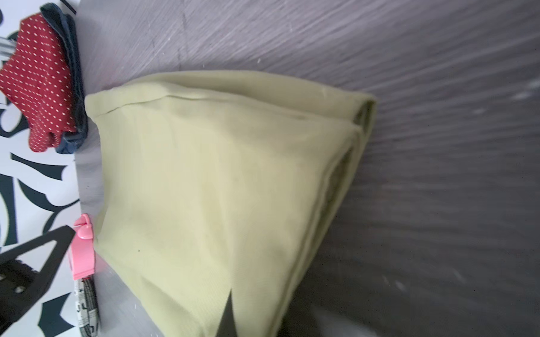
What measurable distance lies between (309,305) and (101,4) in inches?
16.80

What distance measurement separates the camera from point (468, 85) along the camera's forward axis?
2.58 inches

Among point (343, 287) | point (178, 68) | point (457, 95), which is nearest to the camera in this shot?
point (457, 95)

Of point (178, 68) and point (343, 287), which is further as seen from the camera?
point (178, 68)

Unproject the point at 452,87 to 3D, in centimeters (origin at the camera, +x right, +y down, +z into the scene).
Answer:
(5.6, -2.3, 6.7)

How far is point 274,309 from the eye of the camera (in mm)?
71

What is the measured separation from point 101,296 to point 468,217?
0.642m

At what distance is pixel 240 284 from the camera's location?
0.083 m

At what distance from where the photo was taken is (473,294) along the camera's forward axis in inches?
2.68

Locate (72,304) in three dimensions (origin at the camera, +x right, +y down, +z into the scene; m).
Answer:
(-0.588, 0.380, 0.545)

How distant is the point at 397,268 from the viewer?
3.15 inches

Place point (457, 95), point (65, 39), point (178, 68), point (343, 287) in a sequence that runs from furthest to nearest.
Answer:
point (65, 39)
point (178, 68)
point (343, 287)
point (457, 95)

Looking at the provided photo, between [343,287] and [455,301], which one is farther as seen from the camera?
[343,287]

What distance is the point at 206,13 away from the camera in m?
0.134

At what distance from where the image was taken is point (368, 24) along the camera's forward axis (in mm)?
79

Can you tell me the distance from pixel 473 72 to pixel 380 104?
24 mm

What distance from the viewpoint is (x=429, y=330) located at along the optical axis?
0.248 ft

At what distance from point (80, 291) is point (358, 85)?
0.696 metres

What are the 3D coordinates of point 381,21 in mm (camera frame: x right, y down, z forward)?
(40, -50, 77)

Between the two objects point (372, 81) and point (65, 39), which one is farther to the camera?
point (65, 39)

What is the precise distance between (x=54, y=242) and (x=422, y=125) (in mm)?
360

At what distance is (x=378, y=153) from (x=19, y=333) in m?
0.888

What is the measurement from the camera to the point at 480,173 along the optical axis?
65 millimetres
